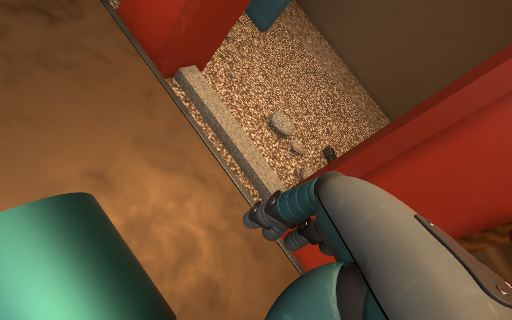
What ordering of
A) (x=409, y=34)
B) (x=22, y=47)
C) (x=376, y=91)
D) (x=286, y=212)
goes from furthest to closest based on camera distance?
(x=376, y=91), (x=409, y=34), (x=22, y=47), (x=286, y=212)

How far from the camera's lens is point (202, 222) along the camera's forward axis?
0.419 m

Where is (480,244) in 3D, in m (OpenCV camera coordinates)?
(0.464, 0.175, 0.656)

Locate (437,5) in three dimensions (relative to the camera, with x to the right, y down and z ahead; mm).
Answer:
(1020, -868, 1785)

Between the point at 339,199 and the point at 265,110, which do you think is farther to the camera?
the point at 265,110

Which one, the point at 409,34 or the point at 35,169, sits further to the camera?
the point at 409,34

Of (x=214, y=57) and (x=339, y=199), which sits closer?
(x=339, y=199)

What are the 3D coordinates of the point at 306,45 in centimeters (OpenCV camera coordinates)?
(31.2, -70.8, 196.3)

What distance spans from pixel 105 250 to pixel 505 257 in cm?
73.2

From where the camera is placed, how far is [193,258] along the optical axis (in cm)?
38.7

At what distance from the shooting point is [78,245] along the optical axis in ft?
0.496

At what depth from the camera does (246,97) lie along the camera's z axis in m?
1.332

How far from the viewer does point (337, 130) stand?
5.436 feet

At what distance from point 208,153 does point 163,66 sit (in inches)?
25.83

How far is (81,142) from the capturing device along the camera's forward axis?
1.234 ft

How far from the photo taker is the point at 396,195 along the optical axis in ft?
2.550

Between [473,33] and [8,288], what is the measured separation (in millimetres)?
2194

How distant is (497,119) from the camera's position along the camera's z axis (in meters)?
0.609

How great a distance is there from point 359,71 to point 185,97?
1453 millimetres

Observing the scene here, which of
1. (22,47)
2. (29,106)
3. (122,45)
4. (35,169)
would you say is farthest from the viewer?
(122,45)

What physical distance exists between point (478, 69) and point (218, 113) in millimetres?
741

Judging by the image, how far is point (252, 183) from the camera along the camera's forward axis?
43.19 inches

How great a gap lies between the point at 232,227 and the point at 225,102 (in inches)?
33.80
